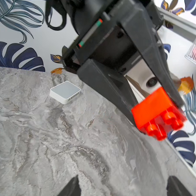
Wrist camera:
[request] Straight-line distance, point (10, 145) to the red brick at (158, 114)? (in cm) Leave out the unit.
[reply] 36.4
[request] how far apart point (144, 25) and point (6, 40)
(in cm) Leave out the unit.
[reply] 60.6
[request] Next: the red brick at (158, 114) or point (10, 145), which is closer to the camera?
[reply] red brick at (158, 114)
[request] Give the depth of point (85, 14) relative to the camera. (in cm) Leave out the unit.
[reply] 15.4
